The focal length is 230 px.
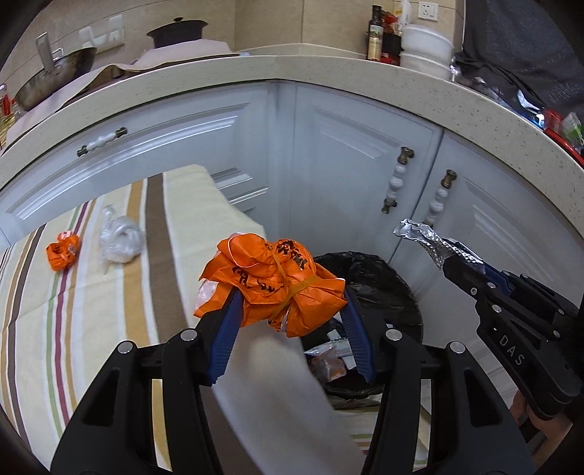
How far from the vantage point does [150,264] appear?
0.192 metres

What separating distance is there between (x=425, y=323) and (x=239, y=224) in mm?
409

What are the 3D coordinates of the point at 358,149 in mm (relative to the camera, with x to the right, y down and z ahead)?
(118, -156, 373)

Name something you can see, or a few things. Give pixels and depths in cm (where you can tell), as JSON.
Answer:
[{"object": "small orange wad", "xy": [62, 250]}, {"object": "crumpled orange plastic bag", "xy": [277, 283], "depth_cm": 10.6}, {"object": "counter", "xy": [292, 69], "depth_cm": 37.3}, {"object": "clear plastic bag", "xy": [119, 243]}, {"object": "bin", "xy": [387, 292], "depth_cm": 42.4}, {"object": "foil wrapper", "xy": [427, 239], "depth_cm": 15.5}]

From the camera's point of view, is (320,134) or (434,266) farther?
(320,134)

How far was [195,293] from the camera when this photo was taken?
0.571 ft

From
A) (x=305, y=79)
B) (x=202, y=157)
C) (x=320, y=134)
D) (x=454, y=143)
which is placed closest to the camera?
(x=454, y=143)

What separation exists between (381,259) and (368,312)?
358 mm

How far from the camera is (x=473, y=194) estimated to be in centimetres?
23.2

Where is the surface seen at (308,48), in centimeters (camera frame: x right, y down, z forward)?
(4.3, -52.7, 47.1)

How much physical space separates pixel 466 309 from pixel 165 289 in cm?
43.4

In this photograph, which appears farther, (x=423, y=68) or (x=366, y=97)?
(x=423, y=68)

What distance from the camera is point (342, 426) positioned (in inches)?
4.17

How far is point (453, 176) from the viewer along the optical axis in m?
0.231

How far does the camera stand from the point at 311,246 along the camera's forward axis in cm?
65.5

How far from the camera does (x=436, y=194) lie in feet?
0.844

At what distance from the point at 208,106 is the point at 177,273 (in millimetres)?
384

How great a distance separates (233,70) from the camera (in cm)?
36.1
